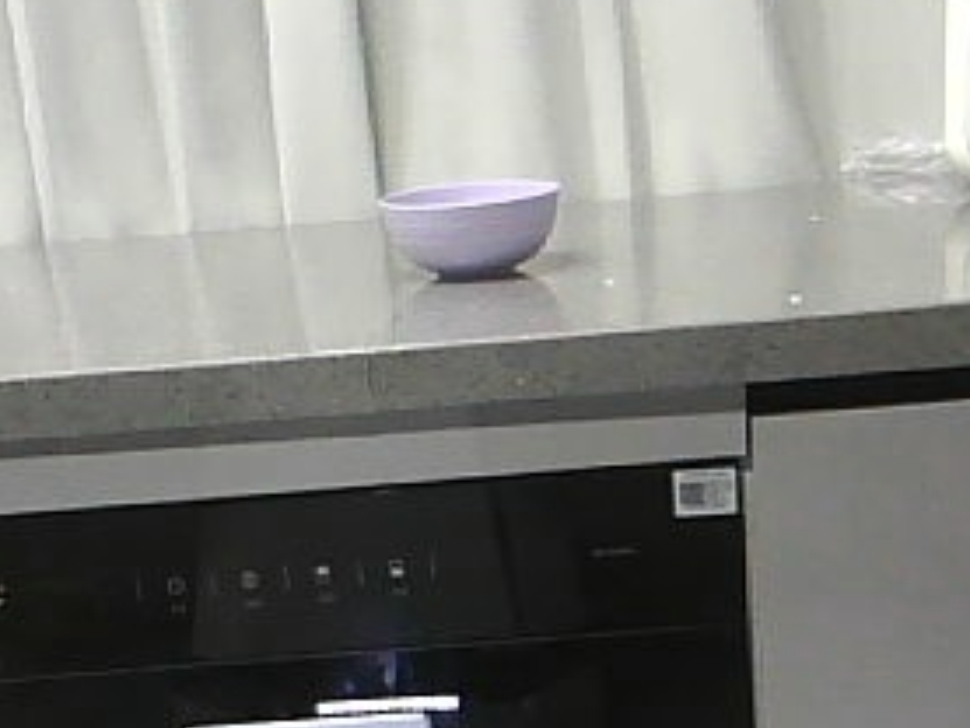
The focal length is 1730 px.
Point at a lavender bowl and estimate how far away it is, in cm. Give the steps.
Position in the image: (467, 229)
Opposite edges: (386, 229), (548, 229)
Size in the image = 548 - 386 = 162 px
Actual size ≈ 11.6 cm
Depth = focal length * actual size / size in the image = 1730 * 11.6 / 162 = 123.9 cm
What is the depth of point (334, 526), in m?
1.095
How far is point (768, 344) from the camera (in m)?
1.035
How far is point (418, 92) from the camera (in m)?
1.646
